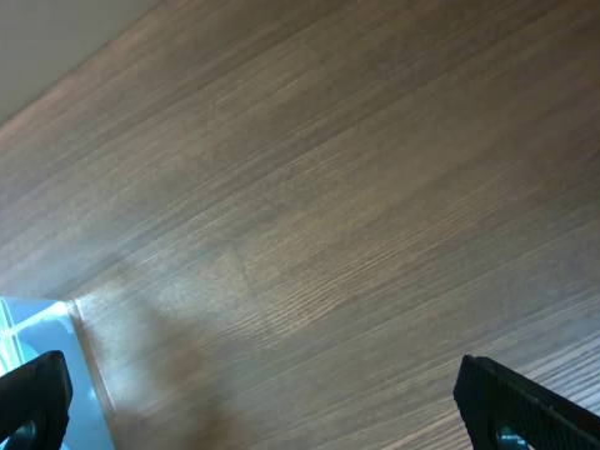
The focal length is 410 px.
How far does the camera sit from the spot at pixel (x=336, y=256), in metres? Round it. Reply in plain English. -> The depth of the spot at pixel (x=336, y=256) is 0.38 metres.
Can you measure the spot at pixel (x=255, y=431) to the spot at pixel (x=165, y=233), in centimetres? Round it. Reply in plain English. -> Measured in 3D, the distance from the spot at pixel (x=255, y=431) to the spot at pixel (x=165, y=233) is 21 centimetres.
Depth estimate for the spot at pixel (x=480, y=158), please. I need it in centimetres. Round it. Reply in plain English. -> The estimated depth of the spot at pixel (x=480, y=158) from the camera is 37 centimetres.
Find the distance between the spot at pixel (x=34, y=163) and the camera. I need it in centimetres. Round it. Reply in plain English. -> Seen from the camera, the spot at pixel (x=34, y=163) lies at a depth of 45 centimetres.
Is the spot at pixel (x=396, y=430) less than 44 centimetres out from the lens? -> Yes
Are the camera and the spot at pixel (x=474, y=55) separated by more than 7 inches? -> Yes
